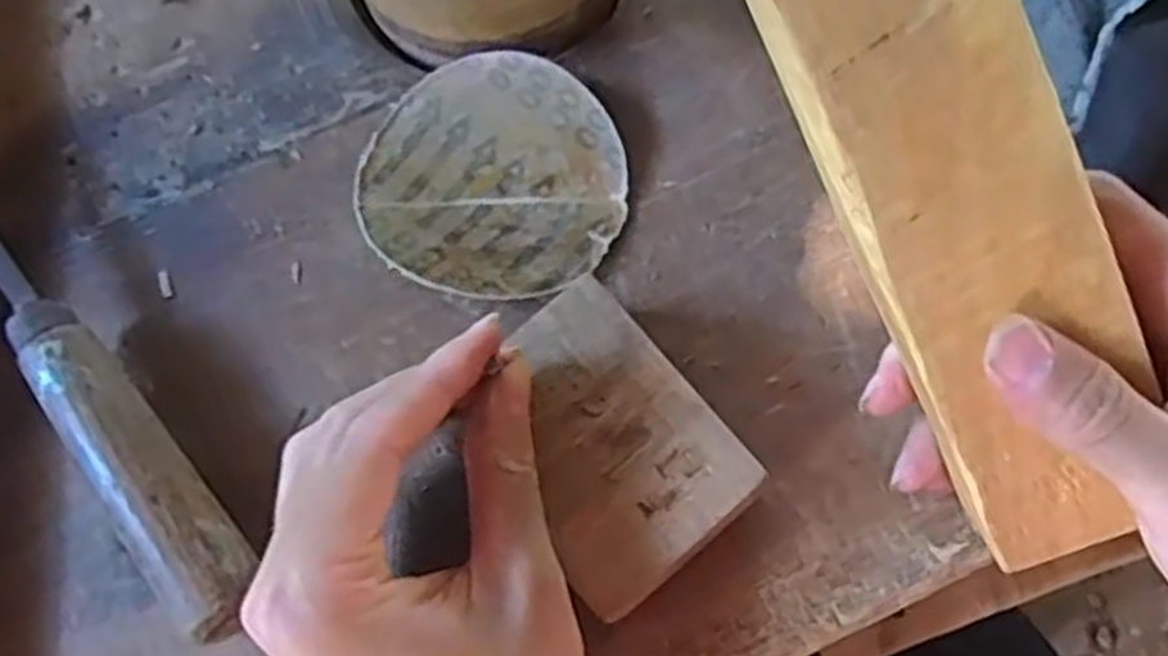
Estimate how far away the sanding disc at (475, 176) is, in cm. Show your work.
Endpoints: (354, 178), (630, 176)
True size ~ 9.4 cm
Size in the image = sqrt((630 - 354)**2 + (178 - 176)**2) = 276 px
Focal length ~ 1000 px
Depth = focal length * true size / size in the image = 1000 * 9.4 / 276 = 34.1 cm
